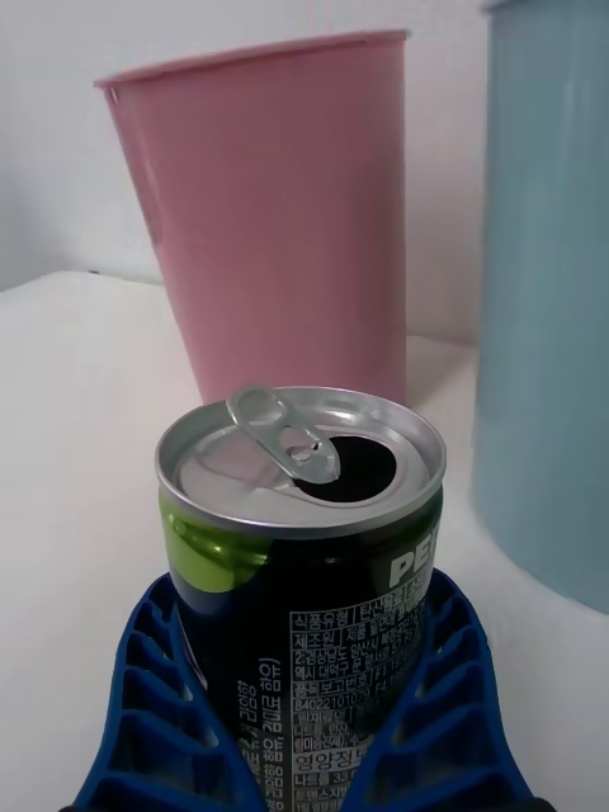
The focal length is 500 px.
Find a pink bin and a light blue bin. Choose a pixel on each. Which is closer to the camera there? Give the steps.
Pink bin: at (275, 216), depth: about 23.7 cm
Light blue bin: at (542, 424), depth: about 18.9 cm
Compare the depths: 18.9 < 23.7
Closer to the camera: light blue bin
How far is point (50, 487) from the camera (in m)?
0.339
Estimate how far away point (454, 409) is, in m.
0.349
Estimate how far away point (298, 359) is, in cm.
28.1
